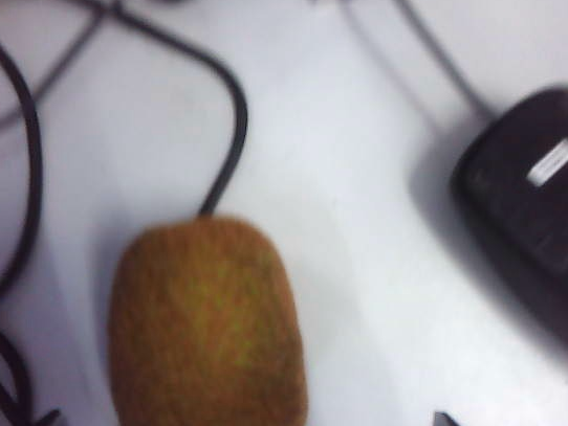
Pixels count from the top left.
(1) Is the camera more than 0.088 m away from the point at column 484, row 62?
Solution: yes
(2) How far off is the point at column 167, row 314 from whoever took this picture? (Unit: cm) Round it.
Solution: Its depth is about 11 cm.
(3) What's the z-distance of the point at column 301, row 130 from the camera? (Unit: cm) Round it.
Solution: Its depth is about 17 cm.
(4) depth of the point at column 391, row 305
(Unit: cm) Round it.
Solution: Roughly 16 cm.
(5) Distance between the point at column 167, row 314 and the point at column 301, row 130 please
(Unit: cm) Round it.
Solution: Somewhere around 8 cm.
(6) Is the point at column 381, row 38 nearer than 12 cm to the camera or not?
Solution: no
